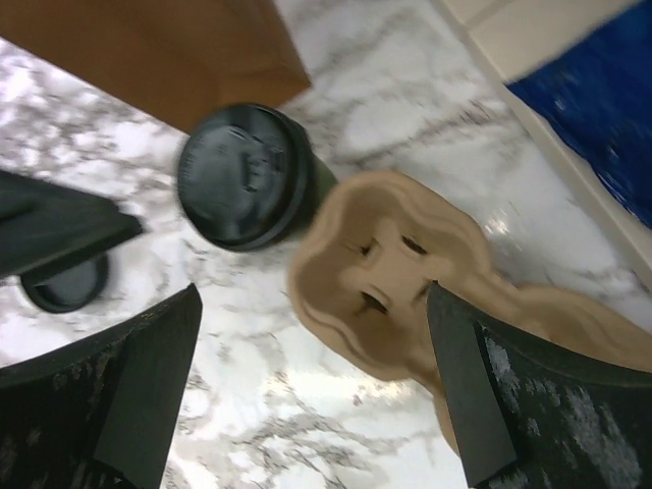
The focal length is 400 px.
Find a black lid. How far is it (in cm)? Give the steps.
Pixel: (246, 178)
Opposite edges: (195, 226), (296, 124)
Size in pixels = sqrt((296 - 195)**2 + (226 - 124)**2) = 144 px
True size ~ 8.4 cm
Distance from the camera = focal length * true size / size in pixels = 400 * 8.4 / 144 = 23.3 cm
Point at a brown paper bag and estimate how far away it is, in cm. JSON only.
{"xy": [179, 60], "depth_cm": 27.4}
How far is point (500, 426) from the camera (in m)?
0.087
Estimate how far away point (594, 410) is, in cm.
5.6
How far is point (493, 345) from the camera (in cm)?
9.1
